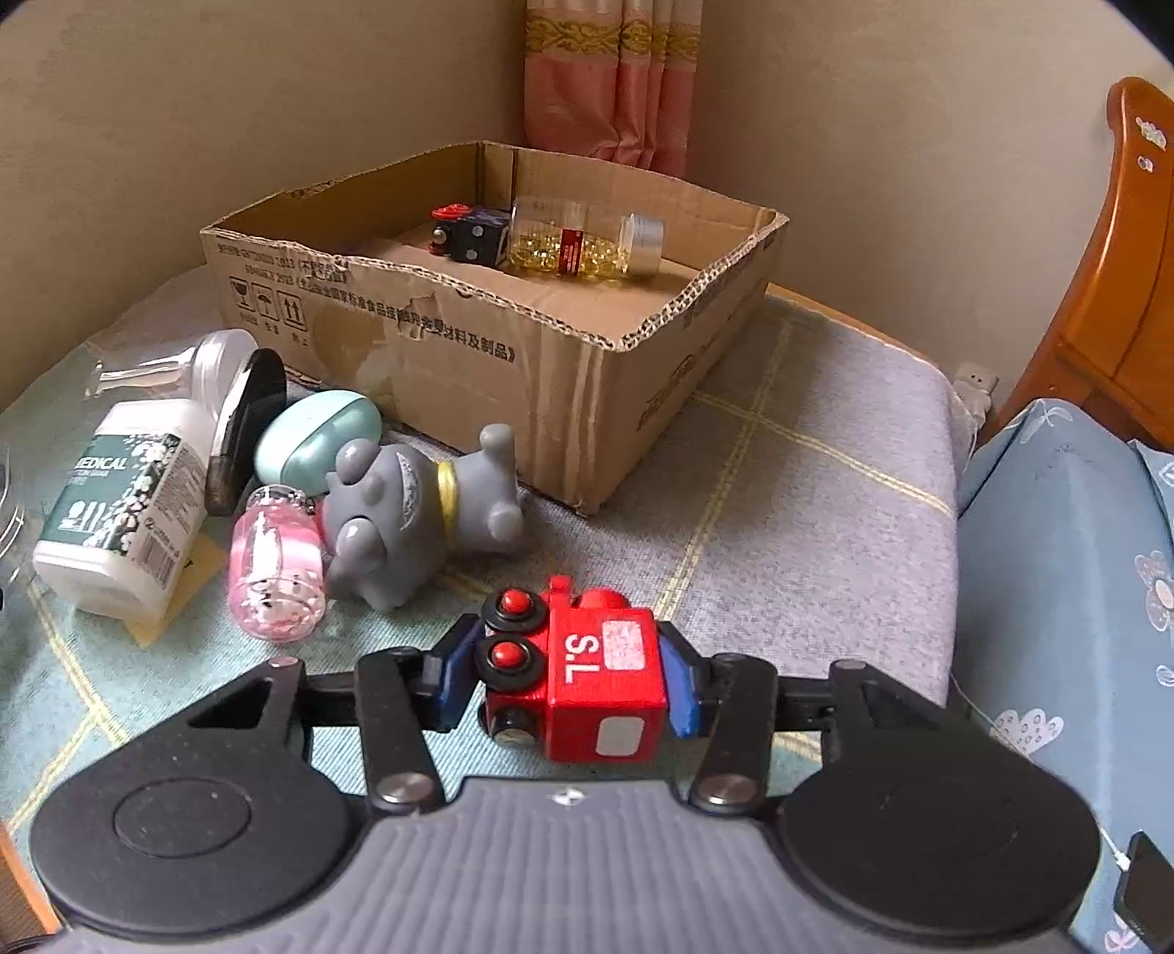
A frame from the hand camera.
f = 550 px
Exceeds 20 mm in width: the red toy at (572, 677)? yes
What's the z-distance of the cardboard box at (328, 269) from the camera? (Unit: millimeters) Just the number. 186
In this picture, how far from the camera is the red toy at (572, 677)? (Unit: millimeters) Just the number. 114
